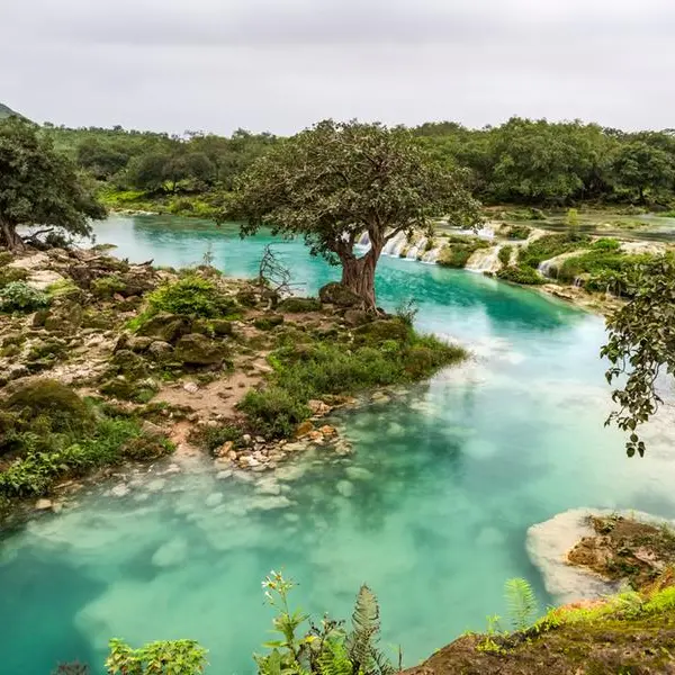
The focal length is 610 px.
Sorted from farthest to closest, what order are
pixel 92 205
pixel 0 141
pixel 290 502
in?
pixel 92 205 → pixel 0 141 → pixel 290 502

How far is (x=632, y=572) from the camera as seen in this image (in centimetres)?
995

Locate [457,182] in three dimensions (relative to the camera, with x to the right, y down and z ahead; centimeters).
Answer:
(456, -588, 2305)

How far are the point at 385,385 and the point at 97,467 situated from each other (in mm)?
8515

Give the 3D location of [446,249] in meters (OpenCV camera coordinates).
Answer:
(7.49, -6.09, 41.78)

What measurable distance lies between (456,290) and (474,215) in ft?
34.7

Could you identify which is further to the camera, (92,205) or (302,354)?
(92,205)

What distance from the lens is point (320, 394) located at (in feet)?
55.9

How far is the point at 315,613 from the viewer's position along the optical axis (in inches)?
375

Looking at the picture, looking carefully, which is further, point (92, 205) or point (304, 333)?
point (92, 205)

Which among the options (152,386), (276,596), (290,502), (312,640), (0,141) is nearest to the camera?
(312,640)

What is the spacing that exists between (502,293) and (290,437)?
69.3 ft

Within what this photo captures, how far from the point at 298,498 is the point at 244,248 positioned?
36.7 m

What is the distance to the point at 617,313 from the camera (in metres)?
7.96

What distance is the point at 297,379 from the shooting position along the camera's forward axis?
668 inches

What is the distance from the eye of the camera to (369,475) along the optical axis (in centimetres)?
1347

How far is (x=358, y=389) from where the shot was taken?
17.8 meters

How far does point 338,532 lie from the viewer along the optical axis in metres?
11.5

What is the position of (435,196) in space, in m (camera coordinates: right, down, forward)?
(3.62, -5.19, 22.25)

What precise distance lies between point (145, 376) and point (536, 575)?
11.1m

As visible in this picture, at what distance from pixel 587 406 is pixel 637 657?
13.9 meters

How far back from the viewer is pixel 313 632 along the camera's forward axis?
28.8 feet

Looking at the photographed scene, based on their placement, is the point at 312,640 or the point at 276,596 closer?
the point at 312,640
